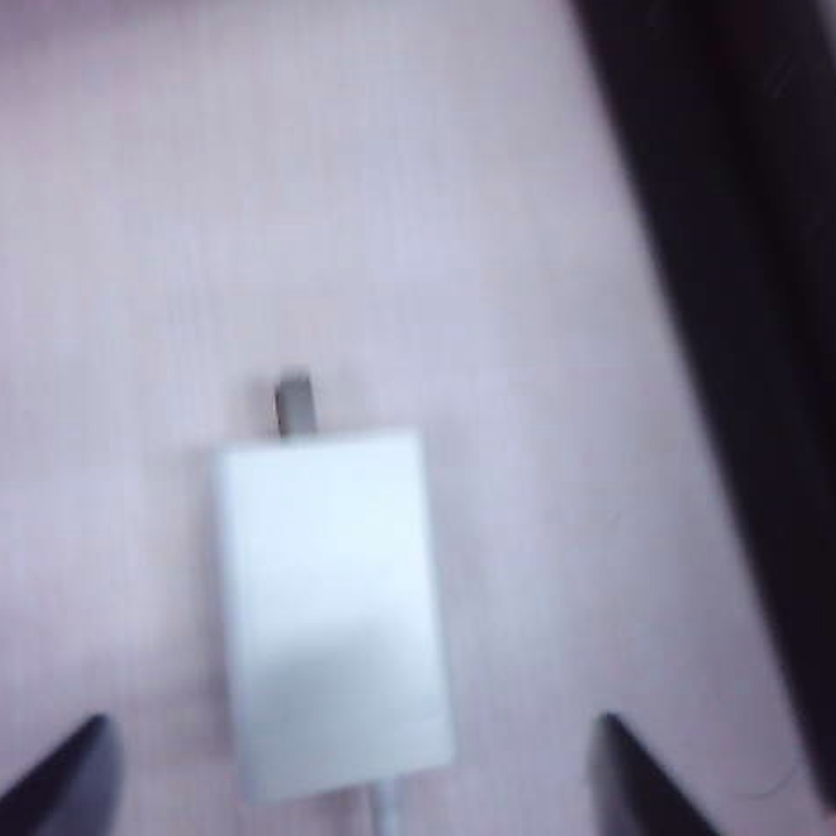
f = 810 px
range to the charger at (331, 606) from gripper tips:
6.2 centimetres
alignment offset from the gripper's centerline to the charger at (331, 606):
1.2 centimetres left, 3.3 centimetres down
